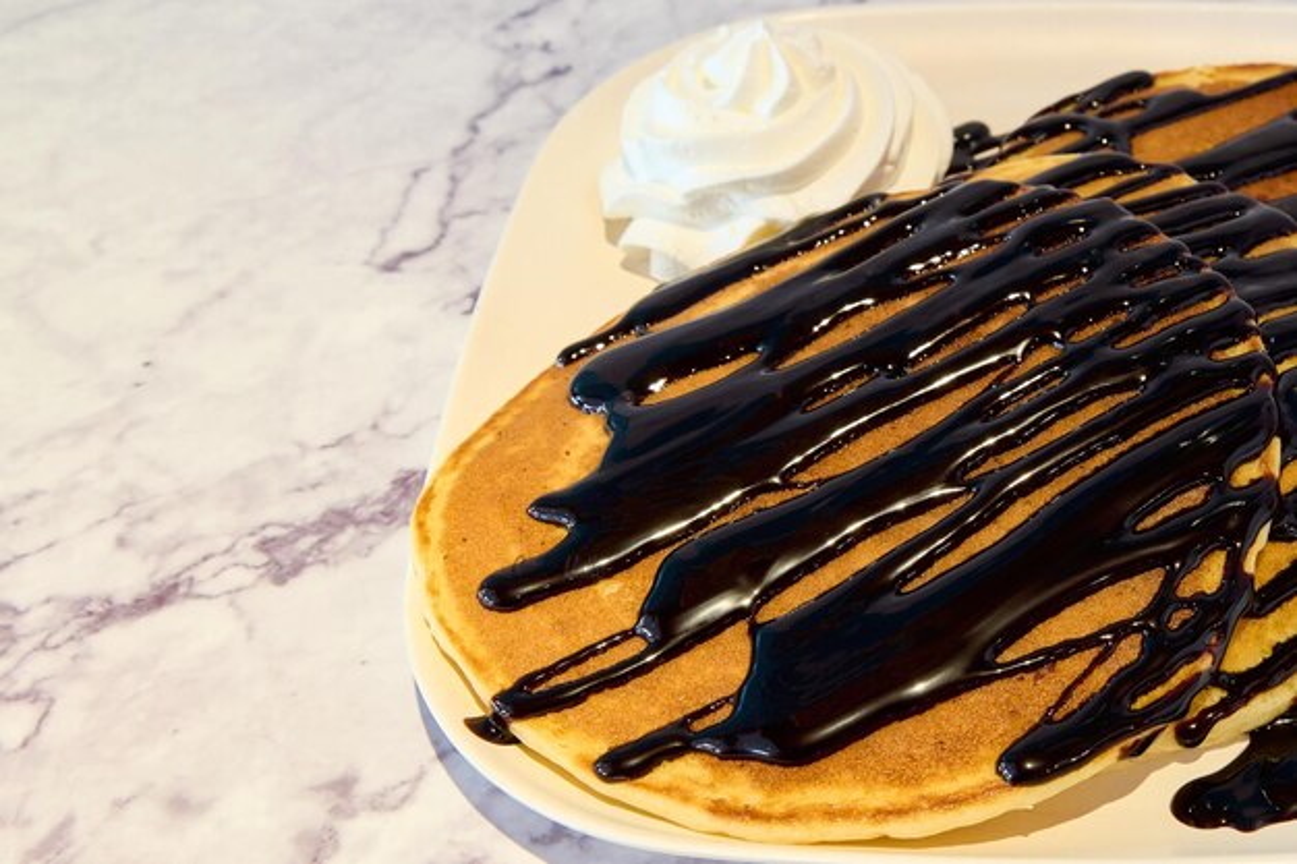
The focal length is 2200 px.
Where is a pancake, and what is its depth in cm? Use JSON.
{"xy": [867, 523], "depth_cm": 32.4}
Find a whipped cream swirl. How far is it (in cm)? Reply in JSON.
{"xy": [765, 141], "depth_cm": 40.5}
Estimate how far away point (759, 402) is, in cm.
34.1
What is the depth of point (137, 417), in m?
0.411
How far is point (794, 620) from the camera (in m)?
0.317
